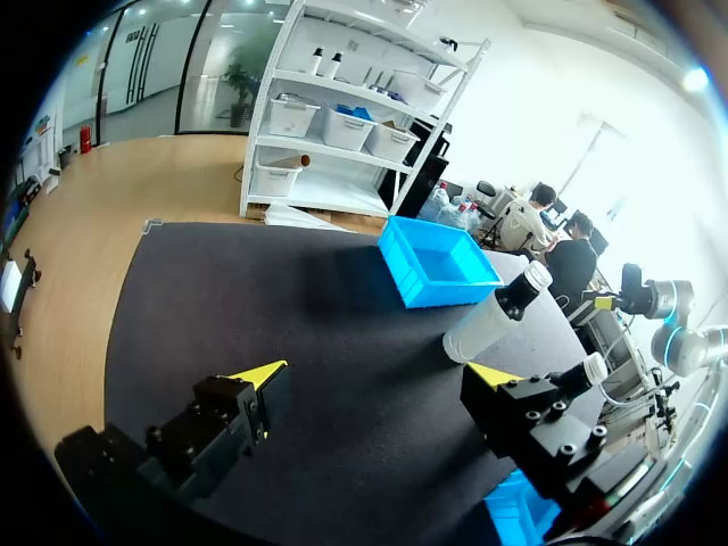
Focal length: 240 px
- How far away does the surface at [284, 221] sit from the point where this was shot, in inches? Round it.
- approx. 54 in
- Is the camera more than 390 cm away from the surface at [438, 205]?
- no
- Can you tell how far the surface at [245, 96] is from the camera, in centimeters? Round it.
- approx. 182 cm
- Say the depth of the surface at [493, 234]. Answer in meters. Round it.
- approx. 2.20 m
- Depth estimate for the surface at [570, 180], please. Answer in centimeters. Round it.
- approx. 229 cm
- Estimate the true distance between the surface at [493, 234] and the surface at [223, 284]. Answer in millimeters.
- approx. 2419 mm
